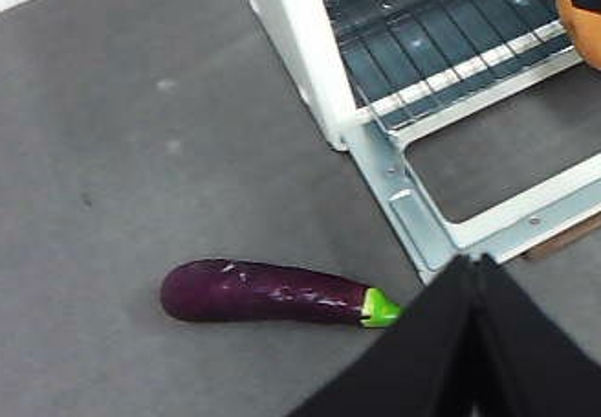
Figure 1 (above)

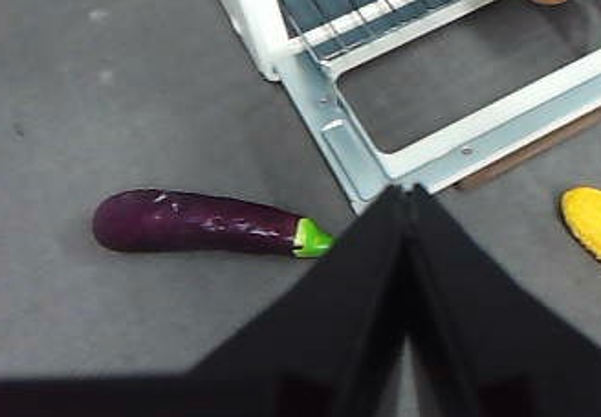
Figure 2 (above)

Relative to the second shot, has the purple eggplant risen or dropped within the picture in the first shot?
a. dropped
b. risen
a
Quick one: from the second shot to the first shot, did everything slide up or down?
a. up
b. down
b
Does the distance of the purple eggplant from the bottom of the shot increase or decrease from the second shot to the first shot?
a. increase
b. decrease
b
